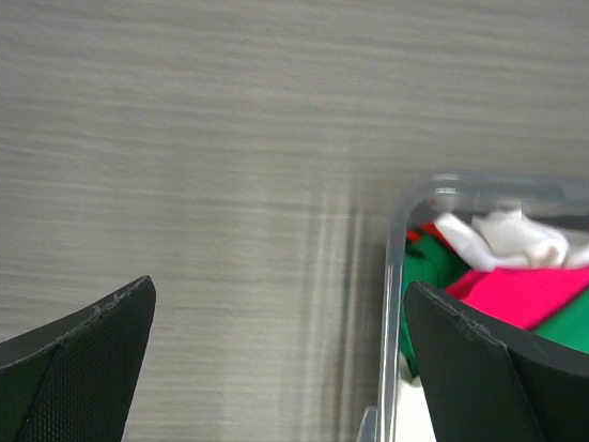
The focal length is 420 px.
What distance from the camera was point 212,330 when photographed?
1.178 feet

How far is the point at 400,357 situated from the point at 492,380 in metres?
0.221

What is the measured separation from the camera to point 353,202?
37.6 cm

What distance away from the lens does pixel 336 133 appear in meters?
0.378

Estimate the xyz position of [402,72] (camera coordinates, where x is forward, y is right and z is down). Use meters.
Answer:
(0.386, 0.099, -0.135)

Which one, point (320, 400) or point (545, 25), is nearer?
point (320, 400)

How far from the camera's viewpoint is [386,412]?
0.942 feet

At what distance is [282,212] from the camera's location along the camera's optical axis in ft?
1.213

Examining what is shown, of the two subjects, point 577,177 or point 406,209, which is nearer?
point 406,209

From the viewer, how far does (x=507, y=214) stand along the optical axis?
32.0cm

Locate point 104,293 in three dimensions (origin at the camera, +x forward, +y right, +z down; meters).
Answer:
(0.352, -0.161, 0.062)

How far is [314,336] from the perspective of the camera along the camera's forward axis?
1.203 feet

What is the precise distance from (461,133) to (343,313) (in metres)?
0.197

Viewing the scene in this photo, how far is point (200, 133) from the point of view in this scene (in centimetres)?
36.7

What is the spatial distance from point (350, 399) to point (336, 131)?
0.239 metres

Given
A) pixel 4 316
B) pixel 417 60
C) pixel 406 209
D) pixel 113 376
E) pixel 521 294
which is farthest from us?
pixel 417 60

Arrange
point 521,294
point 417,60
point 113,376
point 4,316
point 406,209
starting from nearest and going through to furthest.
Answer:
1. point 113,376
2. point 521,294
3. point 406,209
4. point 4,316
5. point 417,60

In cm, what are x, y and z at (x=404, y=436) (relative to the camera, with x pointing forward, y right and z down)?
(29.3, 7.9, 15.3)

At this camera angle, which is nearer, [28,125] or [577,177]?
[28,125]

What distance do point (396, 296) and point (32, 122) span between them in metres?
0.330

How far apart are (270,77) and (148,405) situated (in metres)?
0.303

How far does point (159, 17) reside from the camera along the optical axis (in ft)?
1.212

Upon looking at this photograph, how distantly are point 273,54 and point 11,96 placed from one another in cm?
22.7
